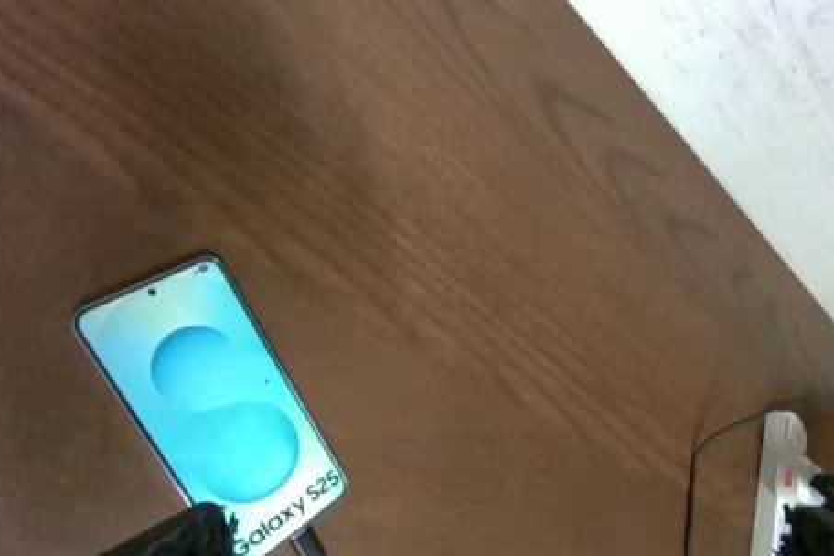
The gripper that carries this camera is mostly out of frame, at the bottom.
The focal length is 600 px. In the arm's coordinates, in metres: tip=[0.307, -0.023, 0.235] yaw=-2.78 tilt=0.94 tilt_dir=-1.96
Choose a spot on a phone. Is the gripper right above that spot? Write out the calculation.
Phone: pixel (172, 337)
Going straight down, the gripper lands at: (138, 468)
Gap right in the picture ≈ 0.006 m
Gap up in the picture ≈ 0.060 m
Picture right, in the arm's axes = (cos(yaw), sin(yaw)) = (cos(-2.78), sin(-2.78)) = (-0.935, -0.354)
Picture up, in the arm's axes = (-sin(yaw), cos(yaw)) = (0.354, -0.935)
Move = gap right × picture right + gap up × picture up = 0.006 × (-0.935, -0.354) + 0.060 × (0.354, -0.935) = (0.016, -0.058) m
Goal = tip + move = (0.307, -0.023) + (0.016, -0.058) = (0.323, -0.081) m
Length of the move = √(0.016² + (-0.058)²) = 0.060 m
Lined up (within 0.02 m)? 0.060 ≥ 0.02, so no
